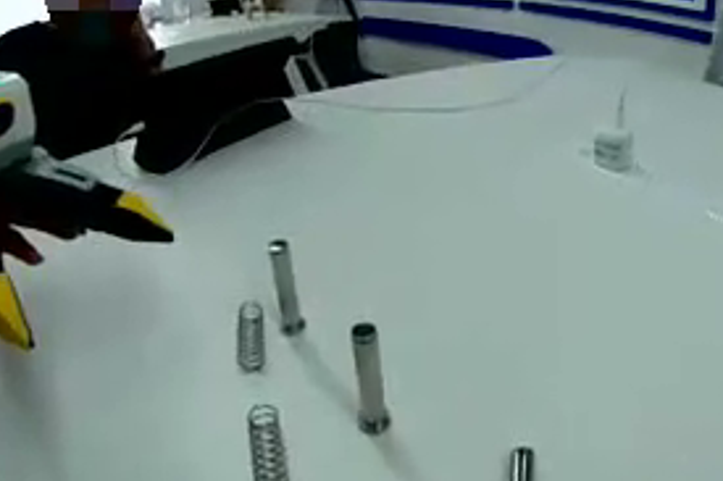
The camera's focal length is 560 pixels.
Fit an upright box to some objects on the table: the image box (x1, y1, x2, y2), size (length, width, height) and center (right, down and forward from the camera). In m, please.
metal pin: [352, 323, 392, 434], [0.013, 0.010, 0.057], [0.004, 0.065, 0.248] m

